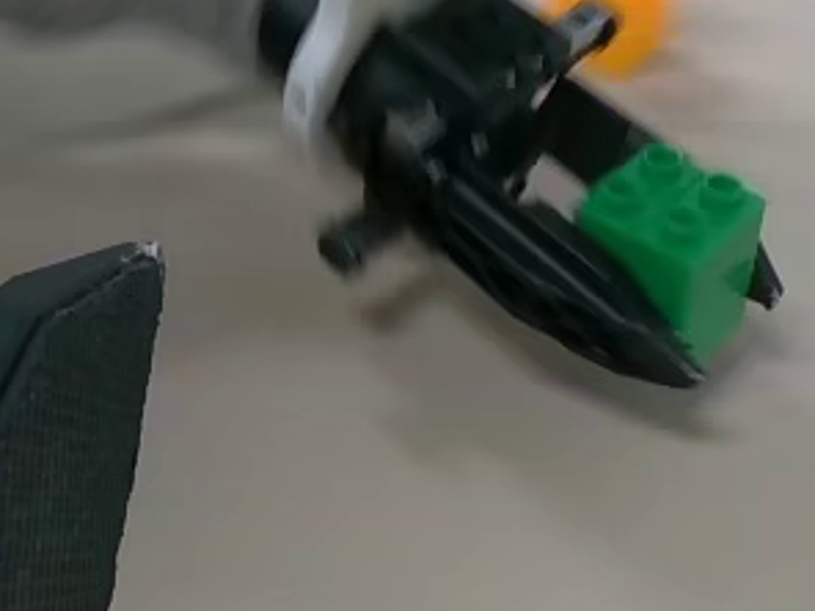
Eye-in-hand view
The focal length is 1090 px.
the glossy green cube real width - 4.3 cm
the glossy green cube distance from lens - 24.9 cm
